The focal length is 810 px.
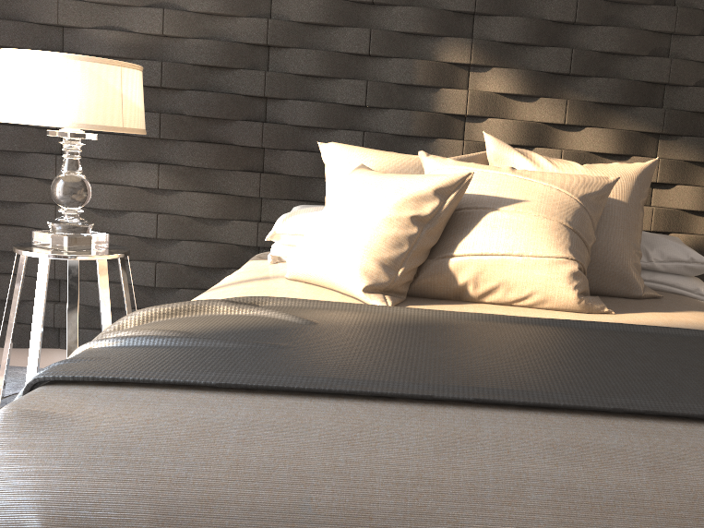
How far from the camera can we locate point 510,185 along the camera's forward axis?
93.3 inches

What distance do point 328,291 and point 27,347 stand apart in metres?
1.75

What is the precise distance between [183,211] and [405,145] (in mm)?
936

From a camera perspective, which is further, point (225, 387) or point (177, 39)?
point (177, 39)

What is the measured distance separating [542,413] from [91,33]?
2623mm

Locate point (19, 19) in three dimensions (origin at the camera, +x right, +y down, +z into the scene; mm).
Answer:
(-1270, -945, 3393)

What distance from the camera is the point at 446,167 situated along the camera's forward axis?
8.24ft

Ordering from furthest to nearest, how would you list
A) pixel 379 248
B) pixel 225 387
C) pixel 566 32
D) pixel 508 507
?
pixel 566 32 → pixel 379 248 → pixel 225 387 → pixel 508 507

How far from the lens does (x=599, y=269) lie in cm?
253

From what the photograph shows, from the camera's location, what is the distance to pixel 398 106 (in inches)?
129

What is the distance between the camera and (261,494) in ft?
4.10

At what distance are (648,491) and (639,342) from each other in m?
0.66

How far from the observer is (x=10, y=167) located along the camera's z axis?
3478mm

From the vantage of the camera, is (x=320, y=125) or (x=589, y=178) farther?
(x=320, y=125)

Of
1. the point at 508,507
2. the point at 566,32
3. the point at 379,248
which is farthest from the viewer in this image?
the point at 566,32

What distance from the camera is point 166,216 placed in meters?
3.41

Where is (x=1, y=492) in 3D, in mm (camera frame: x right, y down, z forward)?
(-516, 341, 1292)

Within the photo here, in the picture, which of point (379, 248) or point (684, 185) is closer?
point (379, 248)

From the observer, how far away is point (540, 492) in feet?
4.02

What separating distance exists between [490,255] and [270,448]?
1.12m

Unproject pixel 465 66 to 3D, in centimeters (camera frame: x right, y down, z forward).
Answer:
(46, -79, 324)

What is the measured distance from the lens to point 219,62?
3.30 metres

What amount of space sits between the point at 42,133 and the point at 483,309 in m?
2.09
